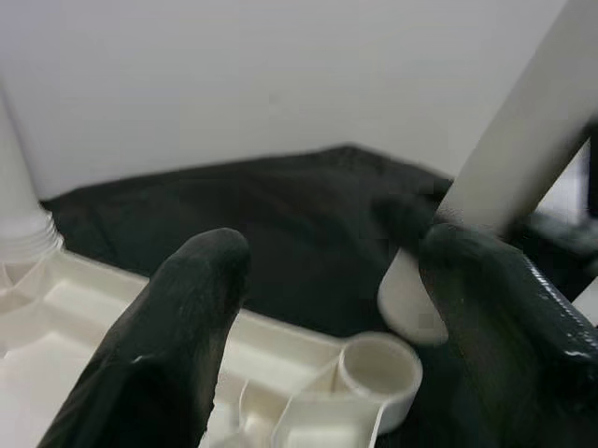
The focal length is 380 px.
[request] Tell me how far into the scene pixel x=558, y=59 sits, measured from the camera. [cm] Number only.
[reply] 16.1
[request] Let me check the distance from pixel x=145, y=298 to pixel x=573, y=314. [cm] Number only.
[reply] 7.1
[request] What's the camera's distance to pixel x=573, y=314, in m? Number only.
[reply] 0.061
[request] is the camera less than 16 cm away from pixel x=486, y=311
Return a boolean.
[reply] true
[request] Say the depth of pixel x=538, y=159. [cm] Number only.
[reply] 17.3
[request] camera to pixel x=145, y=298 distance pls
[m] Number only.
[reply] 0.065
